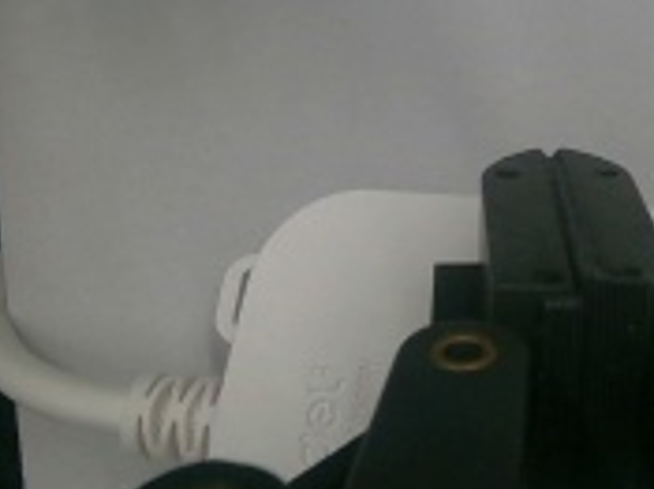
<question>ok so the spot at pixel (42, 431) and the spot at pixel (607, 263), which one is further away from the camera in this shot</question>
<answer>the spot at pixel (42, 431)</answer>
<question>ok so the spot at pixel (327, 356) and the spot at pixel (323, 128), which one is further away from the camera in this shot</question>
<answer>the spot at pixel (323, 128)</answer>
<question>ok so the spot at pixel (577, 475) and the spot at pixel (573, 143), which one is further away from the camera in this shot</question>
<answer>the spot at pixel (573, 143)</answer>
<question>What distance separates the spot at pixel (558, 229) from the camera? Round it. Say it as you would aloud.</question>
<answer>eight centimetres</answer>
<question>Measure the spot at pixel (577, 475) to the spot at pixel (573, 143), straight line. Round it. Say it as you would aloud.</question>
<answer>ten centimetres</answer>
<question>Please estimate how far the spot at pixel (607, 263) lies from the spot at pixel (327, 356). Round it. Say it as you would aloud.</question>
<answer>five centimetres</answer>
<question>I want to know how far the spot at pixel (323, 128) is from the spot at pixel (42, 431). Round it. Say it as you would aloud.</question>
<answer>seven centimetres</answer>
